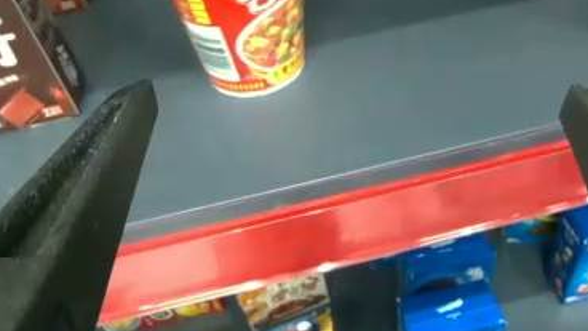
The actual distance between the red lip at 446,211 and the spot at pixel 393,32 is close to 14.5 centimeters.
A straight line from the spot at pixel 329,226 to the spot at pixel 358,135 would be 5.6 centimeters long.
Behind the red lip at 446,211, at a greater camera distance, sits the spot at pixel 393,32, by 8.4 centimeters.
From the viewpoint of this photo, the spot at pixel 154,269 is 27.5 centimeters away.
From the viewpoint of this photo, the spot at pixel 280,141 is 30.5 centimeters away.
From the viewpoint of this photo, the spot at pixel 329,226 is 27.7 centimeters away.
